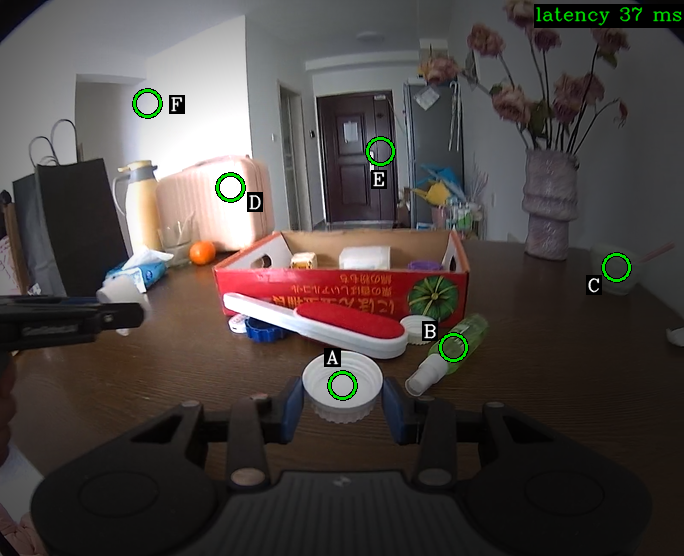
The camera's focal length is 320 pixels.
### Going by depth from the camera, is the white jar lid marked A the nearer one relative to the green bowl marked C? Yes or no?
Yes

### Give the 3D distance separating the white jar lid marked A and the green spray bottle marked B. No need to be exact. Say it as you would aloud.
Seventeen centimetres

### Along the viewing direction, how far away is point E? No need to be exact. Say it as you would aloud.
Four hundred thirty-five centimetres

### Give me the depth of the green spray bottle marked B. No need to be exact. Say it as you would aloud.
Twenty-eight centimetres

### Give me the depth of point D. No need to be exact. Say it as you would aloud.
Sixty-seven centimetres

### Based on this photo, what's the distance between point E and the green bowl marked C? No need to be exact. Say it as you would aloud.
Four hundred fifty-nine centimetres

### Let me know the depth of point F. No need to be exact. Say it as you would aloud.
Two hundred forty-nine centimetres

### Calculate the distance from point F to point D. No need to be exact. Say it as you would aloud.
Three hundred thirty-two centimetres

